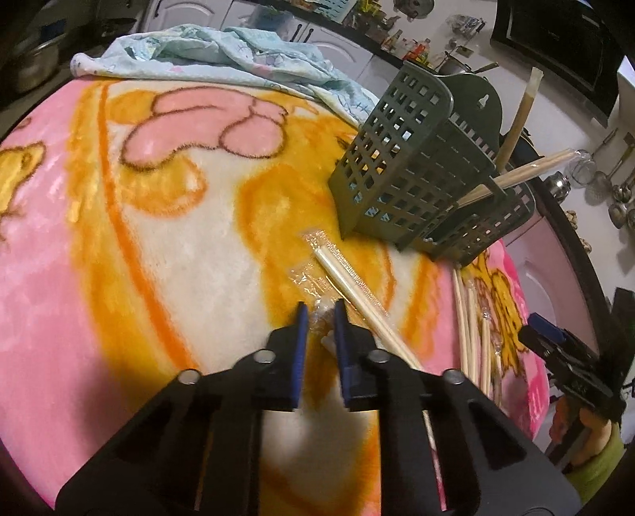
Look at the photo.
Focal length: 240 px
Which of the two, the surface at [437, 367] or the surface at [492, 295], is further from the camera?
surface at [492, 295]
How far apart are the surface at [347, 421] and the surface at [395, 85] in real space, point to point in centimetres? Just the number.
20.6
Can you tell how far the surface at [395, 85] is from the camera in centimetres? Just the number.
13.4
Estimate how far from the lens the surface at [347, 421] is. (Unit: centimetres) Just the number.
9.9
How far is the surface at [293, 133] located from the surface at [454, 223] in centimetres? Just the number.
17.2
